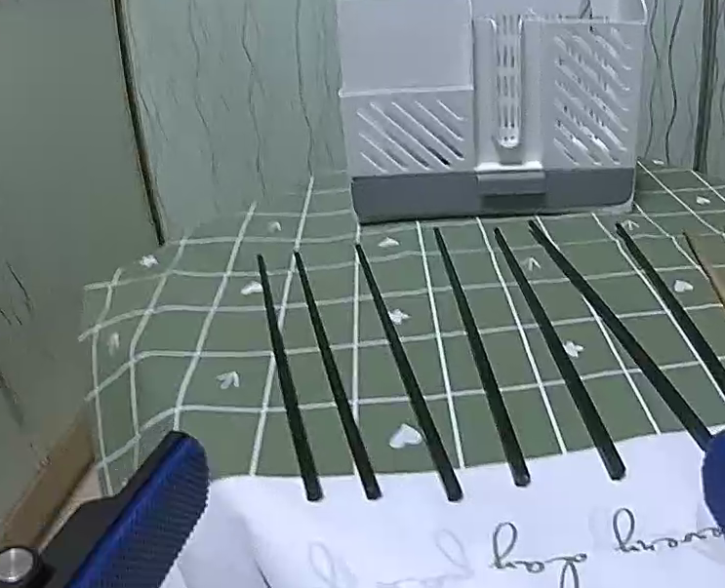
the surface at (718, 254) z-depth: 39.6 centimetres
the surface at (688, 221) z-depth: 44.9 centimetres
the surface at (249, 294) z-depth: 41.1 centimetres
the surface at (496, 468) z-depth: 25.9 centimetres
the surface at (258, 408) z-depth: 31.0 centimetres
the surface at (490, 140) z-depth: 45.6 centimetres
